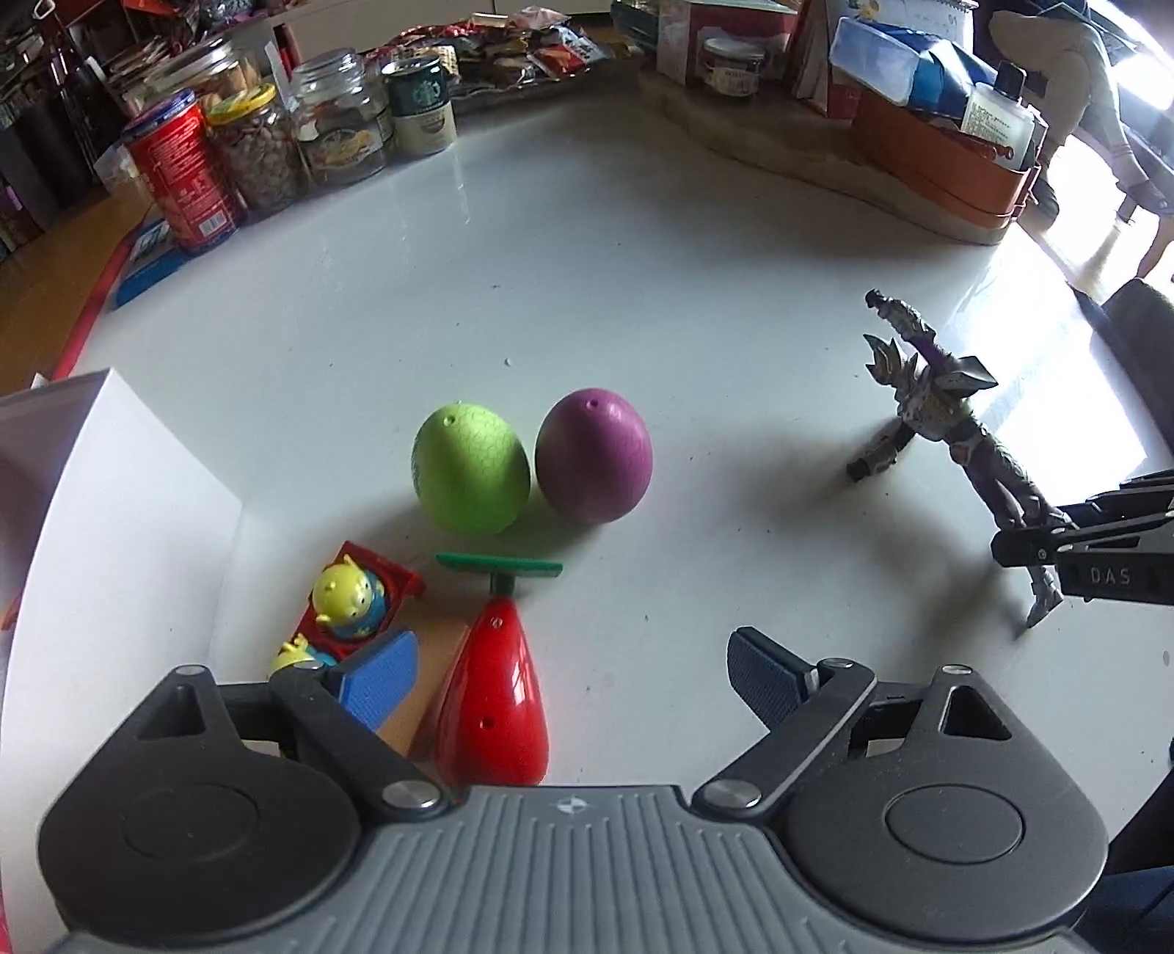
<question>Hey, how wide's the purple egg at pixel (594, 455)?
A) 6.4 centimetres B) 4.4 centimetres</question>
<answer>B) 4.4 centimetres</answer>
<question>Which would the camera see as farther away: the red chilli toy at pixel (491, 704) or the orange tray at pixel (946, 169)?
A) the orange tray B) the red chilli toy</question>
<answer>A) the orange tray</answer>
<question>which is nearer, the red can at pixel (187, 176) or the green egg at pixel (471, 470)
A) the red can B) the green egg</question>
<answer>B) the green egg</answer>
